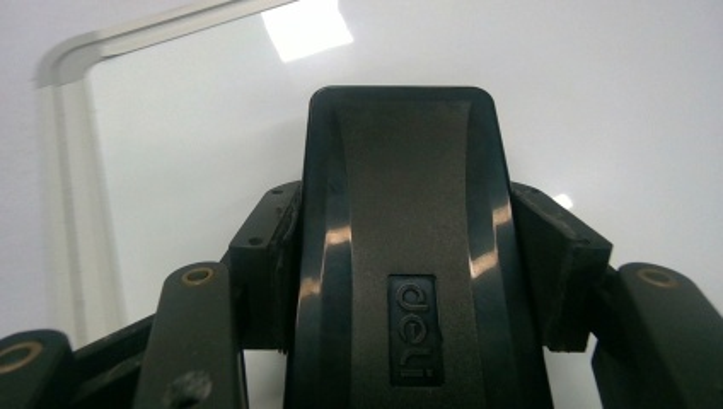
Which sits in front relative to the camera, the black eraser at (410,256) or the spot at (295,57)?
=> the black eraser at (410,256)
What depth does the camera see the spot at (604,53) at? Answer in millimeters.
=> 156 mm
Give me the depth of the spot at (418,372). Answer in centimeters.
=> 6.5 cm
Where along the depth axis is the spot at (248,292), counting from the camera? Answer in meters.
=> 0.067 m
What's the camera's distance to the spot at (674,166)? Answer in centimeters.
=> 13.0 cm
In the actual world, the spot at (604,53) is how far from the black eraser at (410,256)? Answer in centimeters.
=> 14.5 cm
